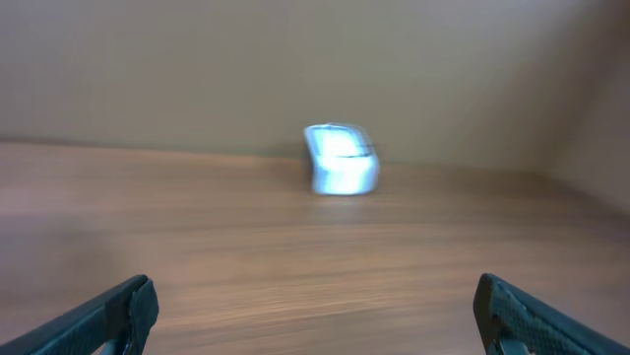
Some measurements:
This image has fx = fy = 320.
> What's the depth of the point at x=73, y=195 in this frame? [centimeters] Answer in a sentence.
Relative to the camera, the point at x=73, y=195 sits at a depth of 40.6 cm.
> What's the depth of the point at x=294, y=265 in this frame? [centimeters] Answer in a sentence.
Relative to the camera, the point at x=294, y=265 sits at a depth of 37.9 cm.
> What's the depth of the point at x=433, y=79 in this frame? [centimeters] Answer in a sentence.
Relative to the camera, the point at x=433, y=79 sits at a depth of 68.5 cm.
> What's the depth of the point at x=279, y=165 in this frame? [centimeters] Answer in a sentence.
Relative to the camera, the point at x=279, y=165 sits at a depth of 61.3 cm.
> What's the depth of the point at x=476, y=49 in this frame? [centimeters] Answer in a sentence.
Relative to the camera, the point at x=476, y=49 sits at a depth of 68.2 cm.
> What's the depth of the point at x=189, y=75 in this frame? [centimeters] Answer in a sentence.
Relative to the camera, the point at x=189, y=75 sits at a depth of 54.0 cm.
